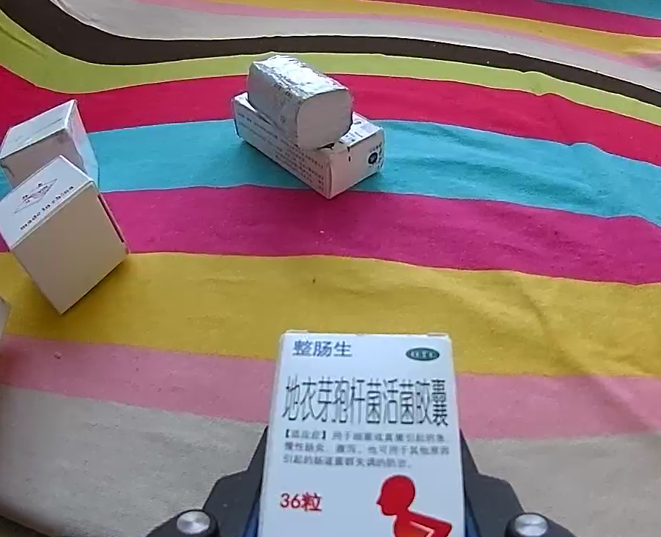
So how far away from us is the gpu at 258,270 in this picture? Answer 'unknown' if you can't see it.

unknown

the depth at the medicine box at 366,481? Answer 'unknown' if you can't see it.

Approx. 8.0 cm.

